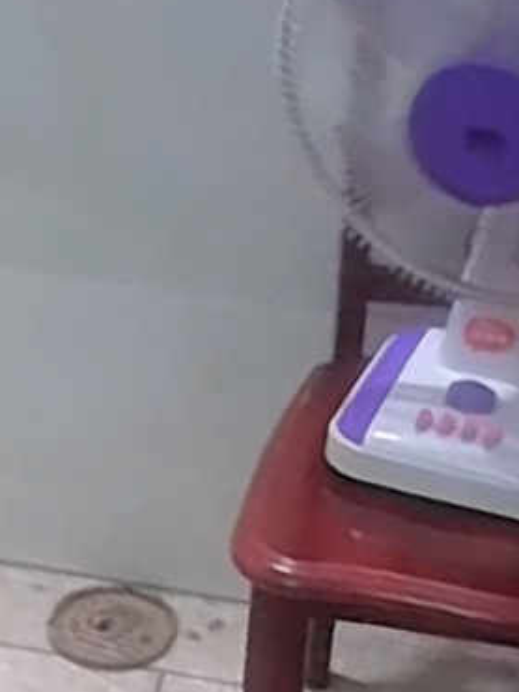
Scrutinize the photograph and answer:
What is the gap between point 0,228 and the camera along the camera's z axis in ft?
5.039

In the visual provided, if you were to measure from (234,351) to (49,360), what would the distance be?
0.841 feet

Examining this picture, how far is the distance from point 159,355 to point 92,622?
326 millimetres

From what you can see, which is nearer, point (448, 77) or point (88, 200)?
point (448, 77)

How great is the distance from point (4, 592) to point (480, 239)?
0.848 meters

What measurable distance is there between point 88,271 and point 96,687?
0.479 m

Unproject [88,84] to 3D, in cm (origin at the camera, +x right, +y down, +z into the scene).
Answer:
(-18.0, -27.2, 140.3)

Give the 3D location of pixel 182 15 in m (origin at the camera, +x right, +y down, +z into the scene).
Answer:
(-0.075, -0.316, 1.299)

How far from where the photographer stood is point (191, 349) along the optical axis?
1.506 m

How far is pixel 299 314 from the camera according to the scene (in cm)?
144.1

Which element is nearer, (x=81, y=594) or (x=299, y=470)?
(x=299, y=470)

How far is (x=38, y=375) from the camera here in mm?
1615

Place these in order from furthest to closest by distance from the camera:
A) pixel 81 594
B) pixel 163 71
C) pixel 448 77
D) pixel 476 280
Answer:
pixel 81 594
pixel 163 71
pixel 476 280
pixel 448 77

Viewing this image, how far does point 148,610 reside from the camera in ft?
4.931

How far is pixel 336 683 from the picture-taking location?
1.464 meters

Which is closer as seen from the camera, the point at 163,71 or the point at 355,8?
the point at 355,8

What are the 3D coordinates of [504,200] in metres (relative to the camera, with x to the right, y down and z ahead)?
(0.165, -0.096, 0.885)

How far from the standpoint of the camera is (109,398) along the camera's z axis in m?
1.603

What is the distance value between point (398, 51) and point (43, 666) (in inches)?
33.81

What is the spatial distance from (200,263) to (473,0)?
2.200 feet

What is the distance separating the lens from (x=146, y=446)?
5.328 ft

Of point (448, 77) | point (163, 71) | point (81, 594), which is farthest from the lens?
point (81, 594)

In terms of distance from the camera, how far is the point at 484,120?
83.5 centimetres
